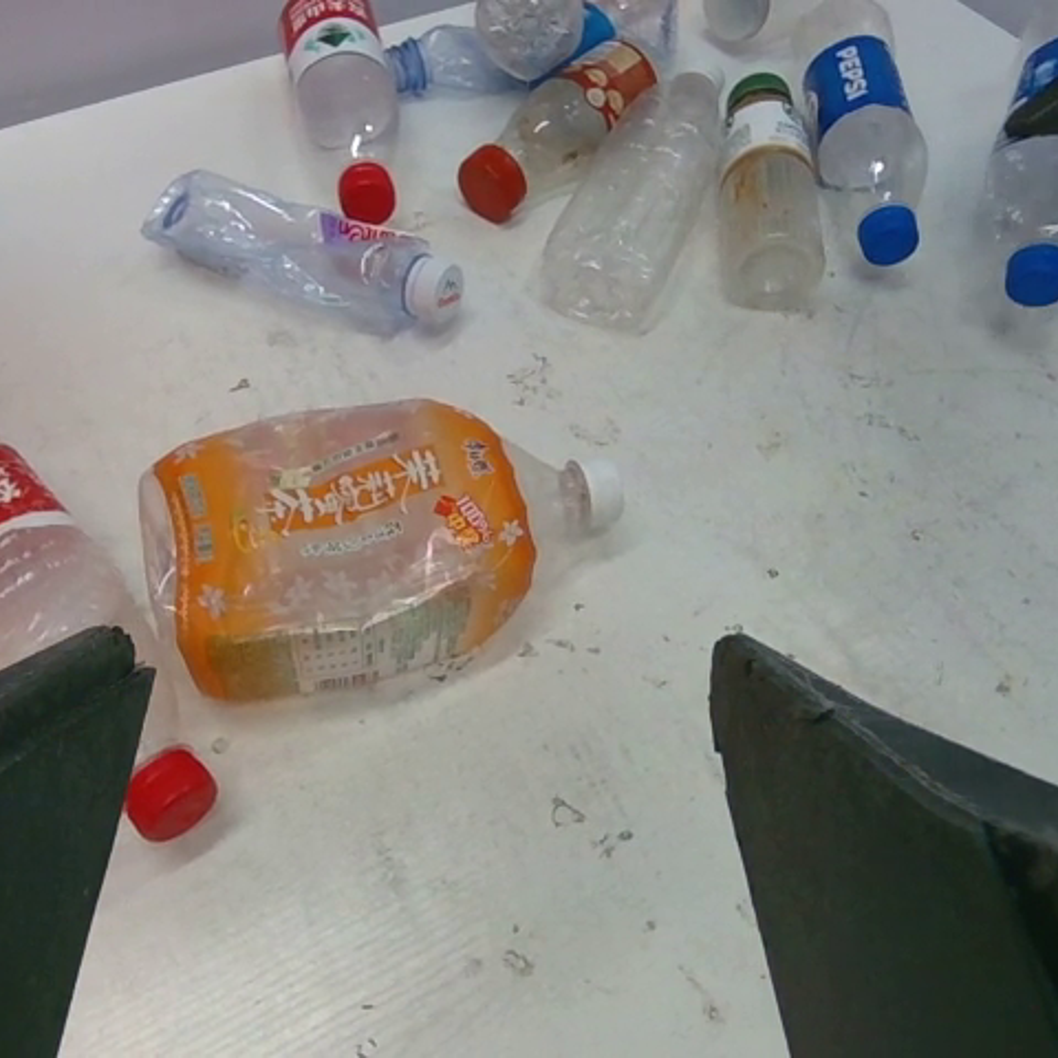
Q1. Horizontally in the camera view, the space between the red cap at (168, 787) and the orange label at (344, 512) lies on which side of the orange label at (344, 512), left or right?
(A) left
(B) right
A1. (A) left

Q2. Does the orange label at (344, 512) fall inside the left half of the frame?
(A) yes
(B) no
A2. (A) yes

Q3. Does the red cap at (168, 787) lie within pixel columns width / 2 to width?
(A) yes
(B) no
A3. (B) no

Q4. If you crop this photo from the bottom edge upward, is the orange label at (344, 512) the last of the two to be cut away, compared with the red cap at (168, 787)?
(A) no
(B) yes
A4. (B) yes

